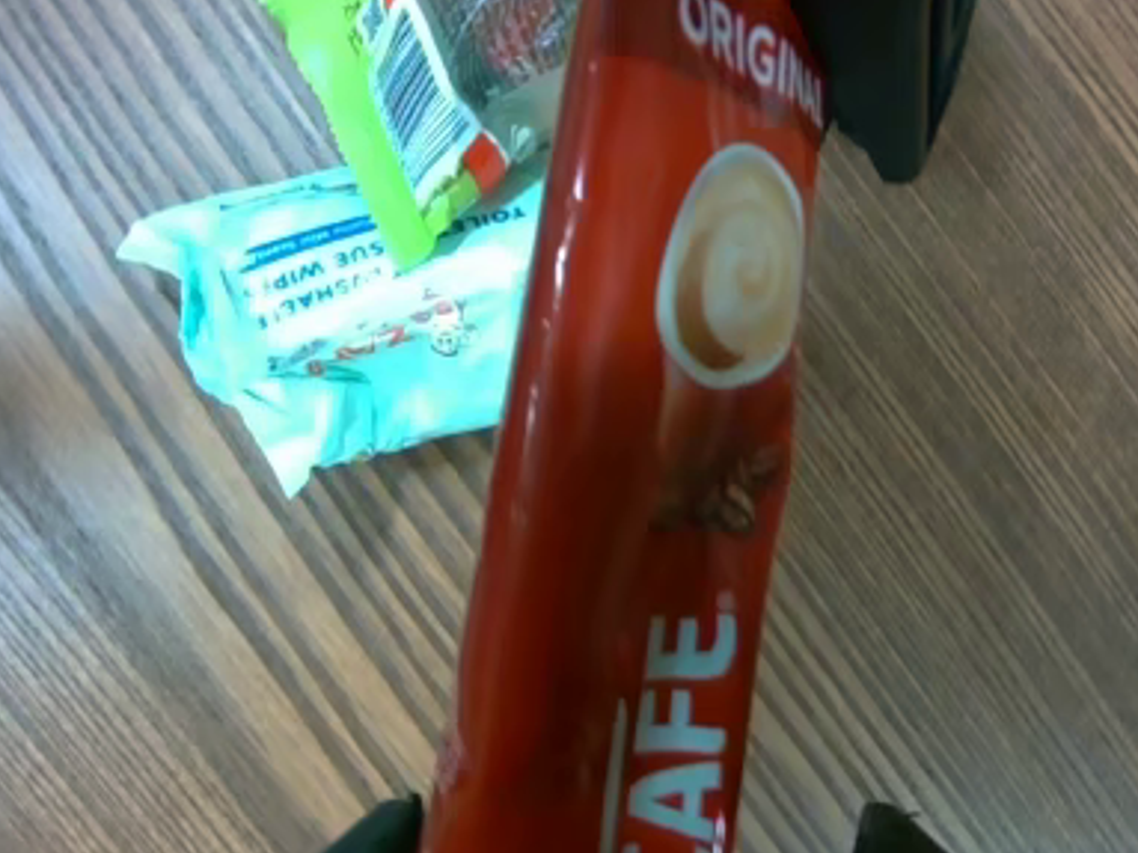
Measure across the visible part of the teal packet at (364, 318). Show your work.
Physical span ≈ 6.2 cm
Opposite edges: (314, 174), (409, 446)
Span in the image = √((409 − 314)² + (446 − 174)²) = 288 px
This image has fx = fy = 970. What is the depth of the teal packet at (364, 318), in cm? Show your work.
Distance from the camera = focal length × physical span ÷ span in the image = 970 × 6.2 ÷ 288 = 20.9 cm
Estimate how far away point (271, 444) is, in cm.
20.5
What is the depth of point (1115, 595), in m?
0.24
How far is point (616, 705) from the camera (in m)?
0.07
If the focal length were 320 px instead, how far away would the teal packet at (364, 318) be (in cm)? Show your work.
Distance from the camera = focal length × physical span ÷ span in the image = 320 × 6.2 ÷ 288 = 6.9 cm
